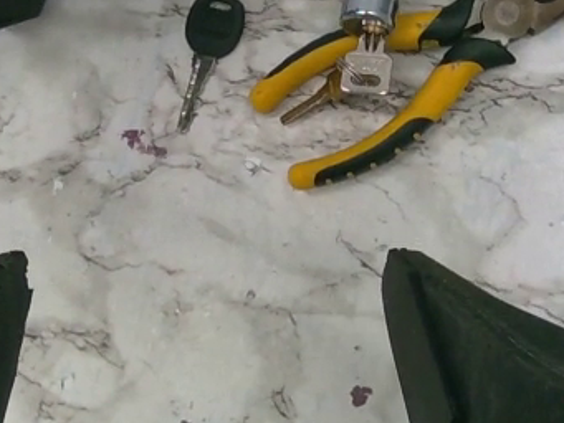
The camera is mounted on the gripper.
Prompt: What is the distance between the camera and the yellow-handled pliers near (454, 86)? Tell me briefly.
Response: Estimated at 9.7 inches.

Prompt: For this image, determine the depth of the surface at (80, 242). Tell me briefly.
Response: Depth: 12.1 inches.

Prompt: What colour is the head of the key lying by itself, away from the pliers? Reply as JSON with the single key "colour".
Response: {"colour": "black"}

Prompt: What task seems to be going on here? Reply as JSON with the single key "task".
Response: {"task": "picking up or sorting small items from a marbled surface"}

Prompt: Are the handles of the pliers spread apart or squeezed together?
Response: The handles of the pliers are spread apart.

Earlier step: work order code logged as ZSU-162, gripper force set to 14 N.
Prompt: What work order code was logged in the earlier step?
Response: The work order code logged was ZSU-162.

Prompt: From this vantage point, how far off is the key near (205, 47)? Tell me briefly.
Response: I'd estimate 11.2 inches.

